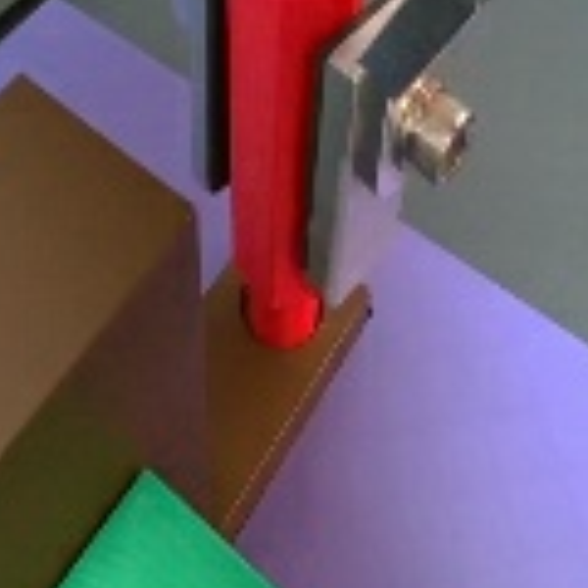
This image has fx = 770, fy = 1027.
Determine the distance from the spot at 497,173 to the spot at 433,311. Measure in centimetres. They're about 11.6 cm apart.
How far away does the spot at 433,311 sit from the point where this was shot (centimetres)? Roughly 18.9 cm.
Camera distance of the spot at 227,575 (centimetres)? Roughly 9.8 cm from the viewpoint.
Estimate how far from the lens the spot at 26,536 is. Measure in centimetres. About 8.6 cm from the camera.
